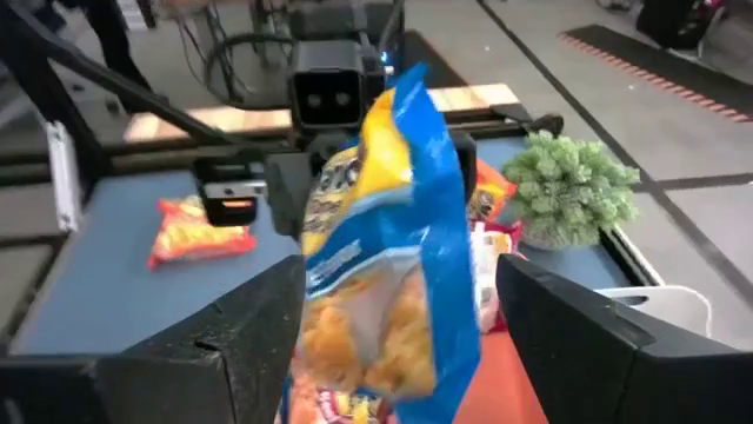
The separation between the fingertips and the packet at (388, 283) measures 7 millimetres.
